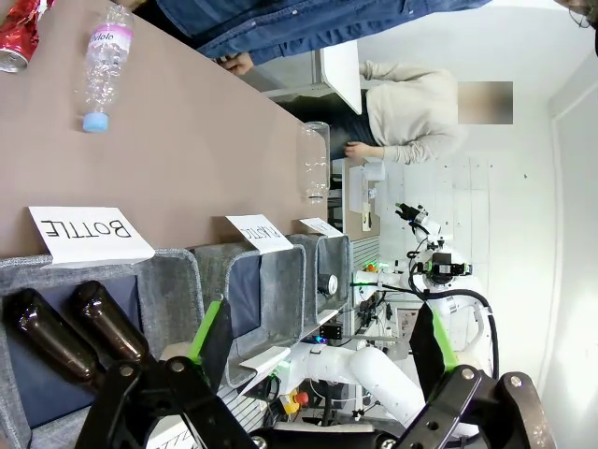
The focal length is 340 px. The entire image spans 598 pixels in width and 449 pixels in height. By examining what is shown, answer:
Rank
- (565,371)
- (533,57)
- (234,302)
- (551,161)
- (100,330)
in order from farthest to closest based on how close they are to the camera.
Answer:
(551,161), (565,371), (533,57), (234,302), (100,330)

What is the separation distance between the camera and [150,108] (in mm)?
454

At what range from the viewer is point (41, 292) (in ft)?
0.982

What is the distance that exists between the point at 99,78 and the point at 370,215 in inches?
91.98

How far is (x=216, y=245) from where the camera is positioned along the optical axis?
560 mm

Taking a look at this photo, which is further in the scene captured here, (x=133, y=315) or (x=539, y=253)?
(x=539, y=253)

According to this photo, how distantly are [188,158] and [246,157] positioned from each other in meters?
0.180

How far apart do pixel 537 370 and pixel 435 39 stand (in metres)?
3.028

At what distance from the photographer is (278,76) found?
241.6cm

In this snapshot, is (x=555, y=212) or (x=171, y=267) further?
(x=555, y=212)

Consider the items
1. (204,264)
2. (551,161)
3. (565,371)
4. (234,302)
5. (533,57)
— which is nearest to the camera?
(204,264)

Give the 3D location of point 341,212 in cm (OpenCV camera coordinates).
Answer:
(27.1, -10.6, 214.0)

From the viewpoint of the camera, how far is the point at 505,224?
2691mm

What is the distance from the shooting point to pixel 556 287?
2.419m

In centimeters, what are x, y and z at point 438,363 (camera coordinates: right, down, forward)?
(5.0, 4.8, 10.9)

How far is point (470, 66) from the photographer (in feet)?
7.021

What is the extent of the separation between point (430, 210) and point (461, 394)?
3.179m

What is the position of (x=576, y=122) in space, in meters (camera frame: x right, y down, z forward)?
(2.298, -0.886, 2.015)

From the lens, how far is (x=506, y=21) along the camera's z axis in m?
1.485

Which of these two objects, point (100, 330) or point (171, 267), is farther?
point (171, 267)

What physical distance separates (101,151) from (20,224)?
0.147 meters

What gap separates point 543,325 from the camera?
8.150 ft

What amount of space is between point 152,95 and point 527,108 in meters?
3.244
